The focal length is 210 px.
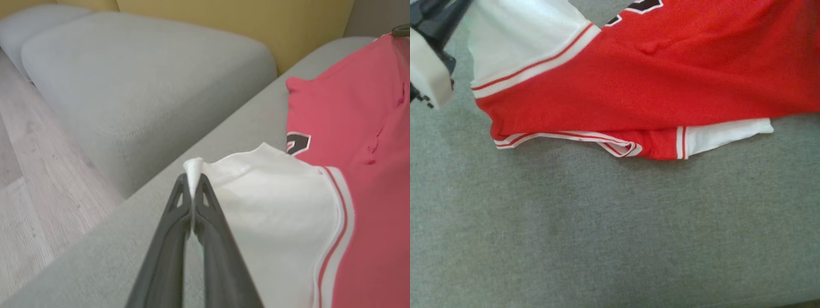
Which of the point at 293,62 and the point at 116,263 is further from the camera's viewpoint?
the point at 293,62

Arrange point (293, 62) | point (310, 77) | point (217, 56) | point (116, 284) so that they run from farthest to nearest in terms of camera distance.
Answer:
point (293, 62), point (217, 56), point (310, 77), point (116, 284)

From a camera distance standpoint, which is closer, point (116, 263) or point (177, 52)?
point (116, 263)

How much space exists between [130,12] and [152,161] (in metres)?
1.062

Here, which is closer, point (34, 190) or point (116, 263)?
point (116, 263)

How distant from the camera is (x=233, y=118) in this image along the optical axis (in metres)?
0.372

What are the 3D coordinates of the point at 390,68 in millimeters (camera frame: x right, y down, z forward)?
(220, -102, 256)

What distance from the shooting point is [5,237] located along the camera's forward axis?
633 millimetres

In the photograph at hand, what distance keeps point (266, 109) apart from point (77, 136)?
0.484 metres

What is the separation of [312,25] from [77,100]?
2.151 ft

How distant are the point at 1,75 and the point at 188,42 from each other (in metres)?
2.058

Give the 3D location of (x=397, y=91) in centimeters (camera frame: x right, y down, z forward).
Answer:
(21.2, -6.8, 23.6)

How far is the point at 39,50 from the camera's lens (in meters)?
0.792

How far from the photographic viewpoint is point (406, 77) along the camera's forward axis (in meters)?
0.238

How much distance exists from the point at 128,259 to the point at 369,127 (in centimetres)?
30.0

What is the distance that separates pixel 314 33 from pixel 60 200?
38.98 inches

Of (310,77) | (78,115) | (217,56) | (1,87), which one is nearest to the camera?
(310,77)

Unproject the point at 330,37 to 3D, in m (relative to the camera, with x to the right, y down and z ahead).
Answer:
(0.379, -0.356, 0.657)

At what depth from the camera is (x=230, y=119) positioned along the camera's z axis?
1.210 ft

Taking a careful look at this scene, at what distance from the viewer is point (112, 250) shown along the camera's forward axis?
216 millimetres

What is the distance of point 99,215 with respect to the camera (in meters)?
0.667

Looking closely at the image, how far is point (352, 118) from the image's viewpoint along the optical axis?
0.263 metres

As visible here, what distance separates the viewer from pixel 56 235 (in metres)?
0.628
